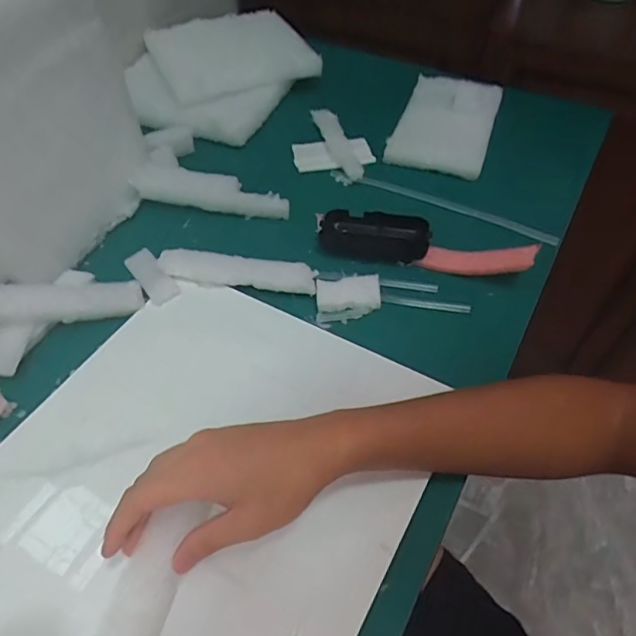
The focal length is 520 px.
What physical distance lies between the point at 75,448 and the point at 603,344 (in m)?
0.965

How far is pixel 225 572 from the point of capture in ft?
1.121

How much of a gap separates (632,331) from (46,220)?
98.5cm

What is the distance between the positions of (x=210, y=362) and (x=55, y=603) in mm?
200

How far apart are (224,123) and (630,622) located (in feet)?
3.796

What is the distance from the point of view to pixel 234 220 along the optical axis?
57.9cm

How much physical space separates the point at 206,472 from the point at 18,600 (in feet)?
0.514

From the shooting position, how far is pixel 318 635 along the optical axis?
12.89 inches

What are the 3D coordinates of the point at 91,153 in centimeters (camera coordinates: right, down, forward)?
(-22.5, -16.3, 51.7)

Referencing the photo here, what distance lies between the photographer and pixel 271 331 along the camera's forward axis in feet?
1.538

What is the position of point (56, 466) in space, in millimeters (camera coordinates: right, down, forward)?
(-199, 112, 395)

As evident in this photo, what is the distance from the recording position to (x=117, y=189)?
1.810 ft

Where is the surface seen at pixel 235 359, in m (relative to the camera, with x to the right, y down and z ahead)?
(-0.071, 0.036, 0.447)

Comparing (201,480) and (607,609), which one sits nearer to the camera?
(201,480)

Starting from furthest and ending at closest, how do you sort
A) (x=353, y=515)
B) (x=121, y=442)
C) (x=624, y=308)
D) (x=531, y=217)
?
(x=531, y=217) → (x=624, y=308) → (x=121, y=442) → (x=353, y=515)

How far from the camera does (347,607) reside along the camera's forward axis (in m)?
0.338

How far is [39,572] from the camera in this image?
0.348 m

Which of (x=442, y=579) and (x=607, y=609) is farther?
(x=607, y=609)

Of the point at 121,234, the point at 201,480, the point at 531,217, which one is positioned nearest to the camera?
the point at 201,480

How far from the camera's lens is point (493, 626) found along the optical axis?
1.508 ft

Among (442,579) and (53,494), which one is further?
(442,579)

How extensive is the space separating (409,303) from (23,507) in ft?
1.185

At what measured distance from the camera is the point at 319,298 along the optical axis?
49.4cm
